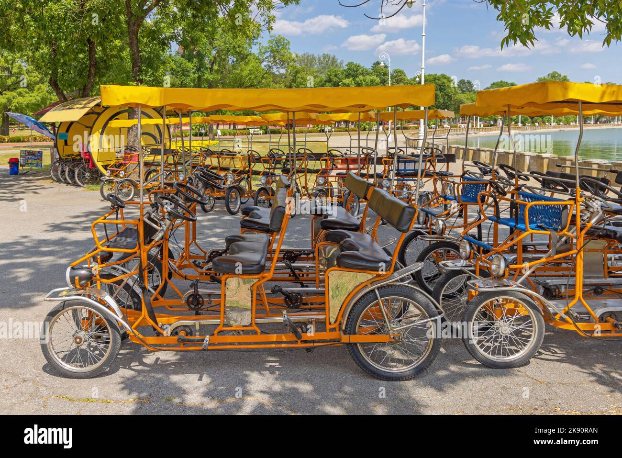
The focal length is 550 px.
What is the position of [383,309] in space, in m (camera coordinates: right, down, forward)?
(0.52, 0.58, 3.96)

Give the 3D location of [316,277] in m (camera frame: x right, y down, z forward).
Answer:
(0.06, 0.45, 5.11)

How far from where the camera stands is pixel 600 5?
7.04 m

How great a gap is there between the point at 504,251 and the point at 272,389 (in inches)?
132

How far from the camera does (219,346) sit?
4.11 metres

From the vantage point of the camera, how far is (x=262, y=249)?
4723mm

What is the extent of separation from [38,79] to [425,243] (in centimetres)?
4914

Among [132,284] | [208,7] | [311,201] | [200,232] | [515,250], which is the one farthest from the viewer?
[208,7]

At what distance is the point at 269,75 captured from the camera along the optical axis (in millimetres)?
46531

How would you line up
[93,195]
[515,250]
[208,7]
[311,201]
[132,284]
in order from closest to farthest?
[132,284]
[515,250]
[311,201]
[93,195]
[208,7]

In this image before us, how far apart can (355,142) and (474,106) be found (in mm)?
25447

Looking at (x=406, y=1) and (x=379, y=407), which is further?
(x=406, y=1)

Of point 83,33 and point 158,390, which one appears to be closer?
point 158,390

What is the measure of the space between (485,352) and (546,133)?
3282 inches

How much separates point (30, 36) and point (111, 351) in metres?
16.3

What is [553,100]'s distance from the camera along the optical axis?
13.9 feet

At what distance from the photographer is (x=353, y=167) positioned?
1492 centimetres

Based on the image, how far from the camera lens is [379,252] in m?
4.44

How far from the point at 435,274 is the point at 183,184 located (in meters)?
2.88

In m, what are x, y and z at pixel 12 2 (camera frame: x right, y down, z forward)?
(-8.84, -6.71, 16.27)

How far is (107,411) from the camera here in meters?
3.54

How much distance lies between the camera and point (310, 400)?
372 cm

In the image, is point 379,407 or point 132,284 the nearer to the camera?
point 379,407
